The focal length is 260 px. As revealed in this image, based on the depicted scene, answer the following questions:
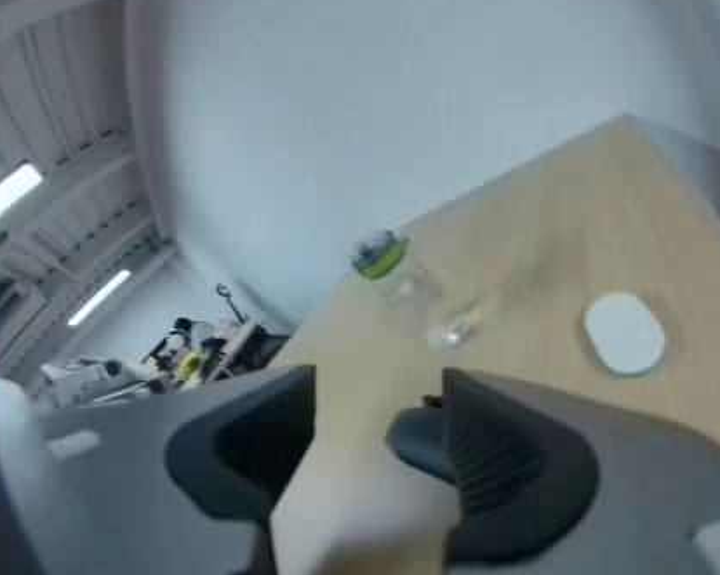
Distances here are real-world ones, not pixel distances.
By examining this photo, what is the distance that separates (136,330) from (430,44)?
514.4 cm

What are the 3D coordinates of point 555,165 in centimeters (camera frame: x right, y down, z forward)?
(37.9, -22.6, 39.6)

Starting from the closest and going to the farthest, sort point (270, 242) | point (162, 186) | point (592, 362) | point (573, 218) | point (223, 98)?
point (592, 362), point (573, 218), point (223, 98), point (270, 242), point (162, 186)

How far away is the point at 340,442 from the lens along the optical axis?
330 millimetres

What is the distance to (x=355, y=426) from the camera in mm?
333

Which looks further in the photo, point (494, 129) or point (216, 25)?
point (216, 25)

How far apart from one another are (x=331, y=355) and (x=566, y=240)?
1.489 ft

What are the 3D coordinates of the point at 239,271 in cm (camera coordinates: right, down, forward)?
(-113.1, -12.7, 235.9)

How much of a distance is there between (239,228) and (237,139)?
725 mm

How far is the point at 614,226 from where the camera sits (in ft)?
0.709

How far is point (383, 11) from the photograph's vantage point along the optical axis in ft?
1.323

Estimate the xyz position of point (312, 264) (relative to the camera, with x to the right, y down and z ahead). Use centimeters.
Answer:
(-26.6, -12.2, 144.5)

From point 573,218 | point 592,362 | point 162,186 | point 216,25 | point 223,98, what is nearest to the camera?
point 592,362

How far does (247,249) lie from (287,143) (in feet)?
3.611

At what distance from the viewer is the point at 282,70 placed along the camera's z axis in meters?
0.655

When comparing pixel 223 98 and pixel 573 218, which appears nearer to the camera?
pixel 573 218

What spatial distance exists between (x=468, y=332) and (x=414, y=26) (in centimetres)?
63.3

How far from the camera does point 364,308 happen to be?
59.3 centimetres

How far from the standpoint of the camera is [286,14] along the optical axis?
0.500 meters

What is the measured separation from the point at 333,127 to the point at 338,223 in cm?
40.9

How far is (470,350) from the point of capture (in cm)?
28.7

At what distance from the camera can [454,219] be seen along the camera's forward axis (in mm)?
584

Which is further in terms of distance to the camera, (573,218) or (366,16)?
(366,16)
